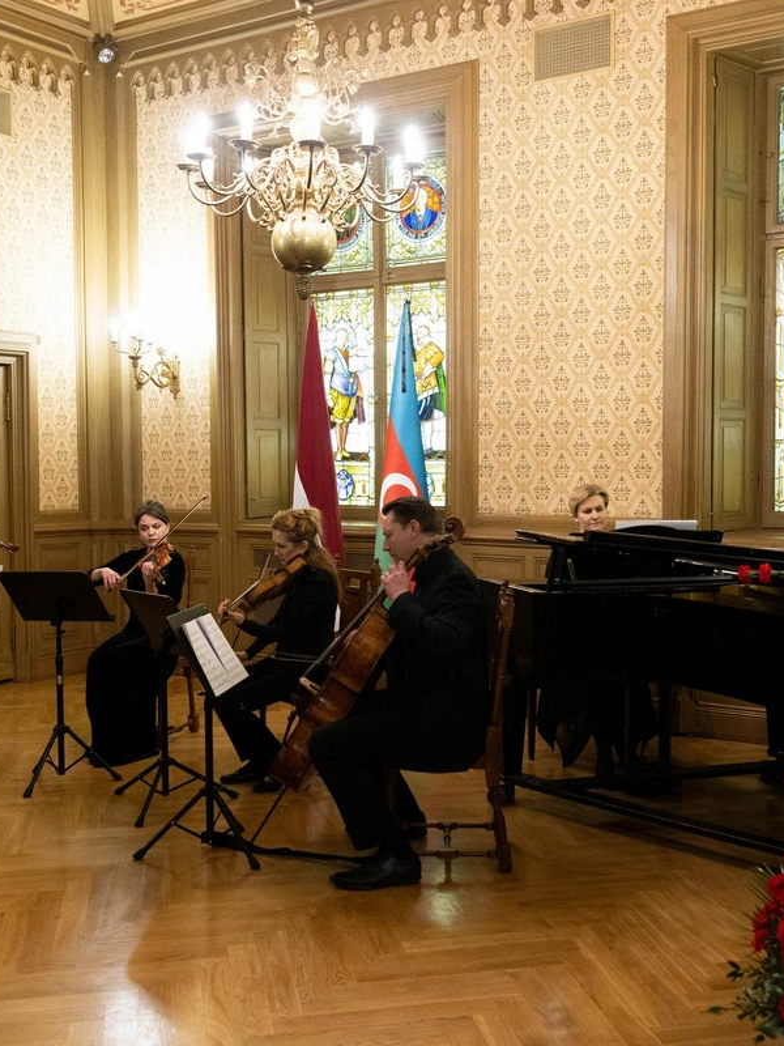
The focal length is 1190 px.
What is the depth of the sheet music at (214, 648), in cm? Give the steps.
Edges: (191, 619), (233, 686)
Physical size ≈ 29.3 cm
Size in the image = √((233 - 191)² + (686 - 619)²) = 79 px
Depth = focal length × physical size / size in the image = 1190 × 29.3 / 79 = 441.4 cm
